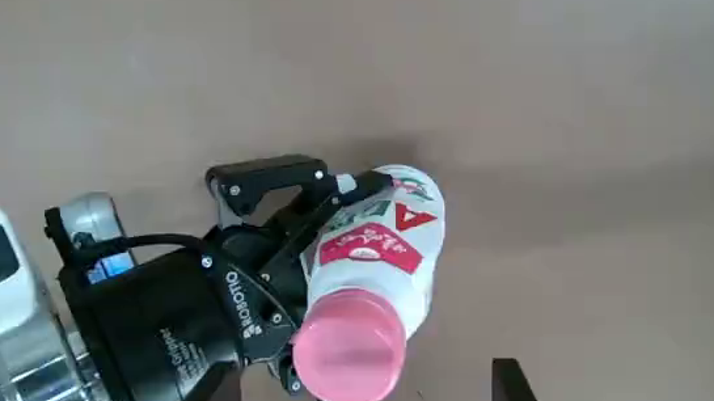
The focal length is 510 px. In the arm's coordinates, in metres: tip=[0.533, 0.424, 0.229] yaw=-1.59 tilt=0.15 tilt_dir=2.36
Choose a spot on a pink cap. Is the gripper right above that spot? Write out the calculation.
Pink cap: at (350, 350)
Spot straight below the gripper: (381, 328)
Gap right in the image ≈ -0.011 m
Gap up in the image ≈ -0.007 m
Image right, in the arm's axes = (cos(yaw), sin(yaw)) = (cos(-1.59), sin(-1.59)) = (-0.019, -1.000)
Image up, in the arm's axes = (-sin(yaw), cos(yaw)) = (1.000, -0.019)
Move = gap right × image right + gap up × image up = -0.011 × (-0.019, -1.000) + (-0.007) × (1.000, -0.019) = (-0.007, 0.011) m
Target = tip + move = (0.533, 0.424) + (-0.007, 0.011) = (0.526, 0.435) m
Length of the move = √((-0.007)² + 0.011²) = 0.013 m
Lined up (within 0.02 m)? 0.013 < 0.02, so yes
